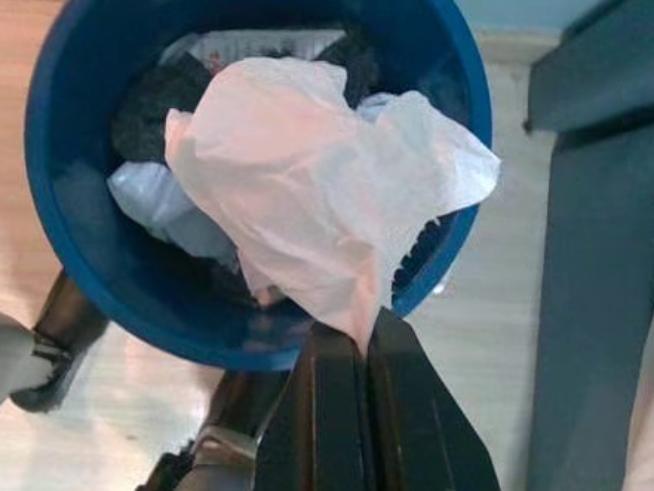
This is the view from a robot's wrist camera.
What is the distance between the camera and the blue bin at 85,73?
(A) 27 cm
(B) 18 cm
(C) 40 cm
(D) 12 cm
Answer: C
Determine whether the spot at 205,12 or the spot at 343,147 is closer to the camera.
(A) the spot at 343,147
(B) the spot at 205,12
Answer: A
Of the two, the crumpled white tissue at 312,200 and the spot at 374,45, which one is farther back?
(A) the spot at 374,45
(B) the crumpled white tissue at 312,200
Answer: A
How far from the camera would you say the spot at 639,465 is?
(A) 25 cm
(B) 46 cm
(C) 14 cm
(D) 7 cm
Answer: B
Need depth of the spot at 77,273 from the camera.
(A) 19 cm
(B) 72 cm
(C) 36 cm
Answer: C
Camera-to-spot at 89,292 range?
(A) 37 cm
(B) 23 cm
(C) 14 cm
Answer: A
the depth at the spot at 433,203?
(A) 17 cm
(B) 11 cm
(C) 5 cm
(D) 7 cm
Answer: B
I'm wondering how far the crumpled white tissue at 312,200 is from the spot at 374,45.
(A) 25 cm
(B) 15 cm
(C) 42 cm
(D) 68 cm
Answer: C
